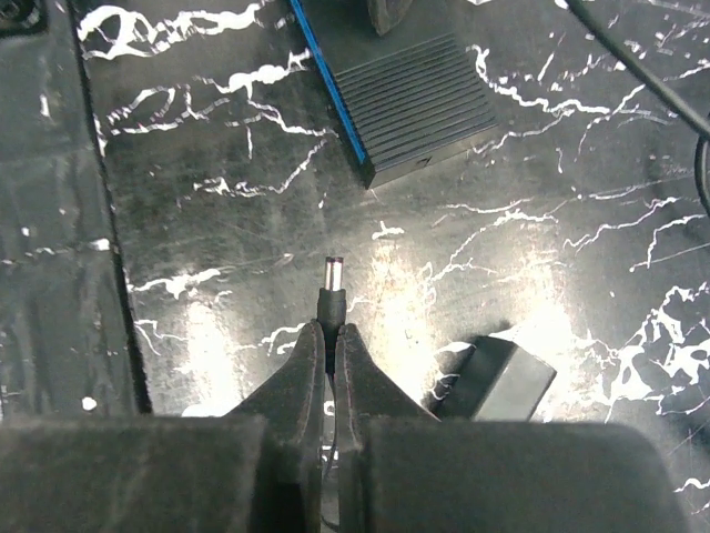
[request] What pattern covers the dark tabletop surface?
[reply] White marble-like veins
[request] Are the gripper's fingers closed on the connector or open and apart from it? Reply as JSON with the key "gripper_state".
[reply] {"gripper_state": "closed"}
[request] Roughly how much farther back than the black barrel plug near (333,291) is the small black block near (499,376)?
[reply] The gap is 2.8in.
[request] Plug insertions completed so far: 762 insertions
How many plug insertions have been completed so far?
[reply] 762 insertions
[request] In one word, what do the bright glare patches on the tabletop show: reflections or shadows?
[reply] Reflections
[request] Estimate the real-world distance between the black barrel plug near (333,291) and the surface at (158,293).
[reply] That's roughly 5.0in.
